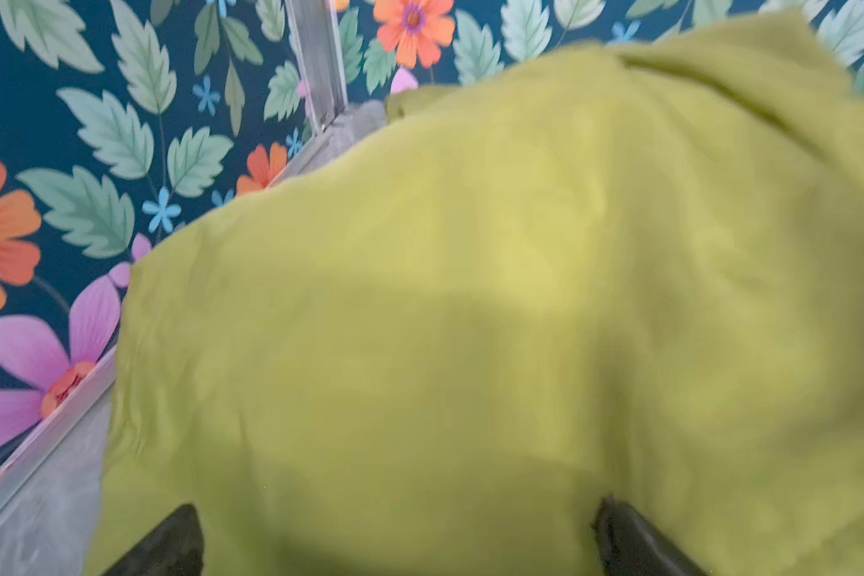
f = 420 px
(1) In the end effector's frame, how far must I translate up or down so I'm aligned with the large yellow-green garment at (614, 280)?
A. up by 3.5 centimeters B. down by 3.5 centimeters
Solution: A
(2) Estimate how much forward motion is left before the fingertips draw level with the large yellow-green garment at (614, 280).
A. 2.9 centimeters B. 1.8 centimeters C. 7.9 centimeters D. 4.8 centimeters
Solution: D
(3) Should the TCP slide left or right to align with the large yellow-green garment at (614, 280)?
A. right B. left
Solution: A
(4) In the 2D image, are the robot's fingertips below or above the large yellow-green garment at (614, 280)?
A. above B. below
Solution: B
